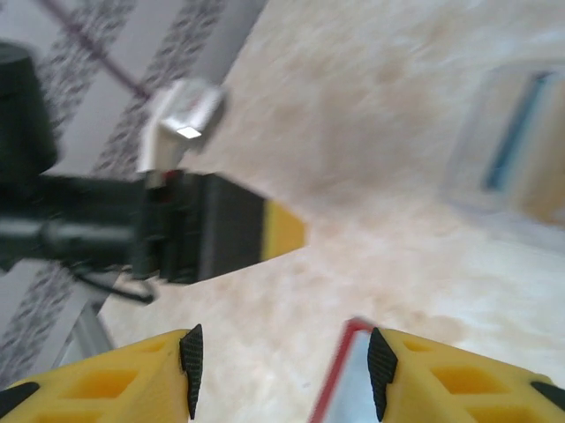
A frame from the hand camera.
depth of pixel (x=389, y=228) 12.4 in
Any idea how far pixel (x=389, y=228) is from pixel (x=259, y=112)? 11.8 in
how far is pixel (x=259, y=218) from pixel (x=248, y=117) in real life 14.8 in
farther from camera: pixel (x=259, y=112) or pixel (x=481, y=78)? pixel (x=259, y=112)
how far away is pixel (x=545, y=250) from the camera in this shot 9.3 in
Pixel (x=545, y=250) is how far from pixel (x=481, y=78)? 6.5 in
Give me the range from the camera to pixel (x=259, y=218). 7.6 in
